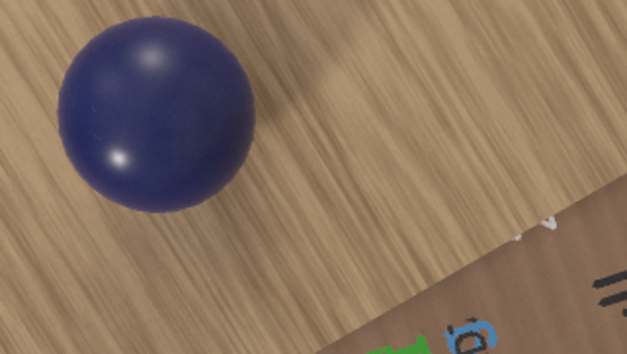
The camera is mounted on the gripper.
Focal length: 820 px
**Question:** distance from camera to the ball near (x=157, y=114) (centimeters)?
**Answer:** 21.3 centimeters

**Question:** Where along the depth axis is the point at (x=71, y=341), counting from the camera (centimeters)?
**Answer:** 27.8 centimeters

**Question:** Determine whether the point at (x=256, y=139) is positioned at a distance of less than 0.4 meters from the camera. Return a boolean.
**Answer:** true

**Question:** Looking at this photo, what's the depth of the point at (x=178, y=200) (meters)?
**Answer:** 0.229 meters

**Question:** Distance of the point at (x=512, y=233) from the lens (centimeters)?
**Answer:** 26.1 centimeters

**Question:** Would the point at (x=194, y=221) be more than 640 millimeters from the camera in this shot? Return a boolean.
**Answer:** false

